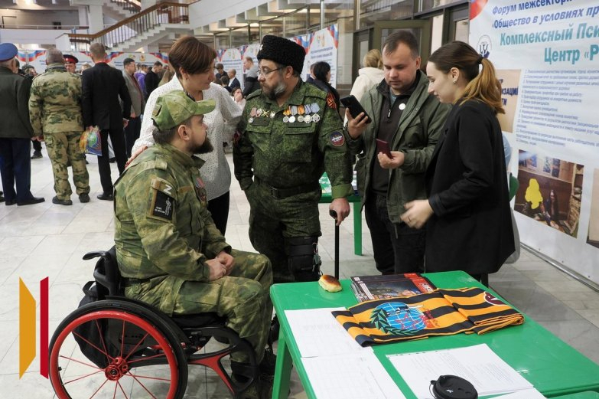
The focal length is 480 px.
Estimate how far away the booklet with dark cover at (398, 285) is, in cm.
152.3
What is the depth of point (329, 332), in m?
1.25
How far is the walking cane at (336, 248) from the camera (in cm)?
260.9
